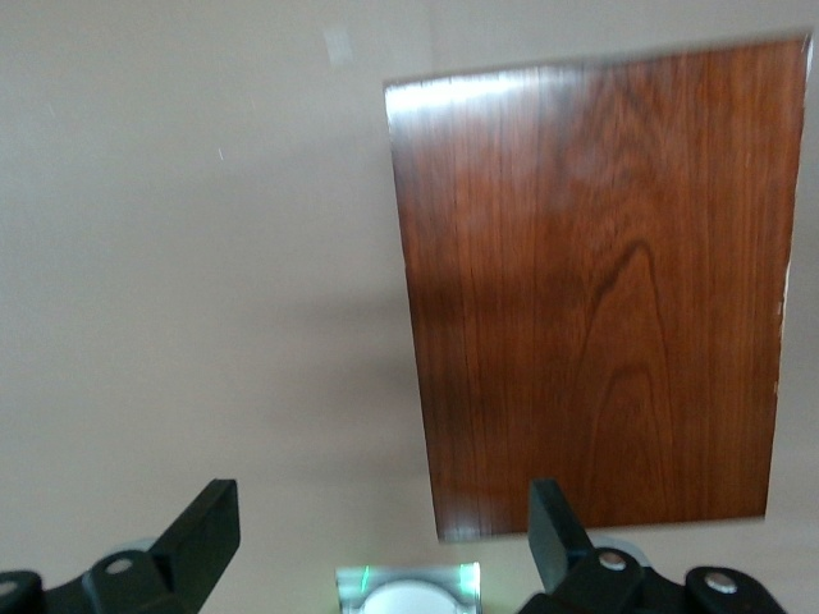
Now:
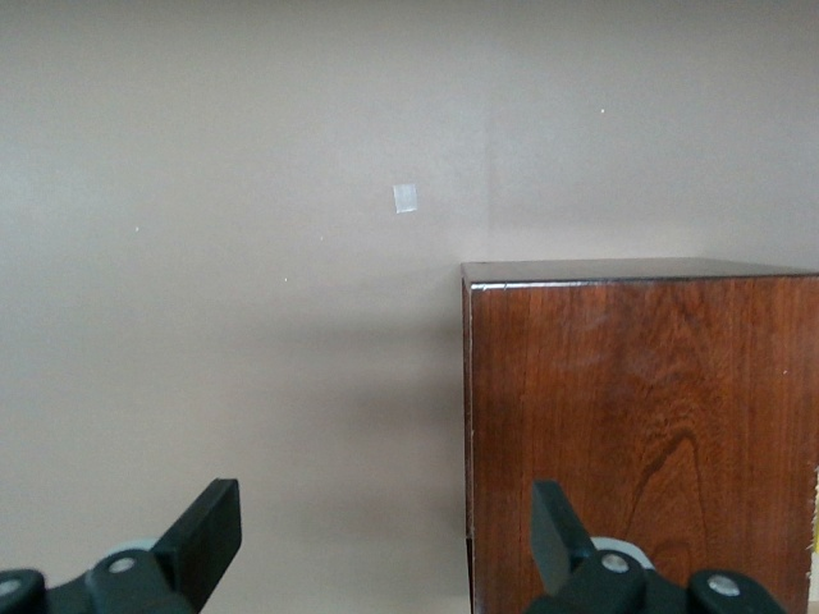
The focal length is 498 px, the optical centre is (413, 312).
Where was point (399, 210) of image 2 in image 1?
[334, 60]
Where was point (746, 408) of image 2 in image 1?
[705, 207]
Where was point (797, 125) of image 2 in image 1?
out of view
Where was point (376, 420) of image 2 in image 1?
[336, 298]
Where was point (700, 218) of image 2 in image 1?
[669, 37]
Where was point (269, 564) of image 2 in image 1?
[247, 456]
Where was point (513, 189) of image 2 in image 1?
[457, 24]
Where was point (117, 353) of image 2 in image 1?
[58, 253]
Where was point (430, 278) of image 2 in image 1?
[375, 136]
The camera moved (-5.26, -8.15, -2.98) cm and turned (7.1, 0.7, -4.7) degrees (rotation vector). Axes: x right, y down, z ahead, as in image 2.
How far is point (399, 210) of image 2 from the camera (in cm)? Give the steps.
In image 1: (334, 60)
Lens distortion: small
Corrected for the turn = (334, 60) rotated by (-7.1, -0.7, 4.7) degrees = (350, 127)
Disparity in y = 127 - 210 = -83 px
Pixels from centre = 127 - 312 = -185 px
Depth = (focal length * move down - pixels from centre * move ahead) / disparity = (498 * (-8.15) - (-185) * (-2.98)) / (-83) = (-4058.7 - 551.3) / (-83) = -4610 / (-83) = 55.5 cm
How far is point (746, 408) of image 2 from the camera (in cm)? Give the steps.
In image 1: (705, 207)
Lens distortion: small
Corrected for the turn = (705, 207) rotated by (-7.1, -0.7, 4.7) degrees = (697, 294)
Disparity in y = 294 - 408 = -114 px
Pixels from centre = 294 - 312 = -18 px
Depth = (focal length * move down - pixels from centre * move ahead) / disparity = (498 * (-8.15) - (-18) * (-2.98)) / (-114) = (-4058.7 - 53.64) / (-114) = -4112.34 / (-114) = 36.1 cm
